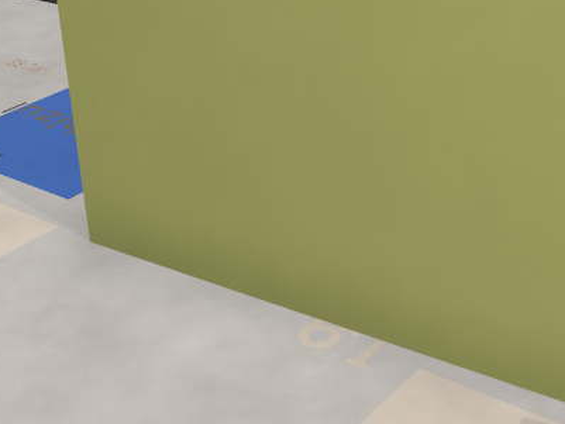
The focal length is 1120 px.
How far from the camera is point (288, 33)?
1.565ft

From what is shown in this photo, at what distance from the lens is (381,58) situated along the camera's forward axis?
0.46 meters

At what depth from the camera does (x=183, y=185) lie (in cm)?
55.3

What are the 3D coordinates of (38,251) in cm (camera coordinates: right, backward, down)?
(-12.9, -60.7, 2.1)

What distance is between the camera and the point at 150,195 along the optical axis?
57.0 centimetres

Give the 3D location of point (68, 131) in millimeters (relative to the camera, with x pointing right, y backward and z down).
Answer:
(-139, -744, -52)

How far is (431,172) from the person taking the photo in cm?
46.4

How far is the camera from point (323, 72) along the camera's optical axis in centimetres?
47.5

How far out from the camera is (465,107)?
1.448 ft

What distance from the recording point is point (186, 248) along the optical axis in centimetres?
57.1

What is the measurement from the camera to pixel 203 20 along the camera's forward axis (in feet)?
1.65
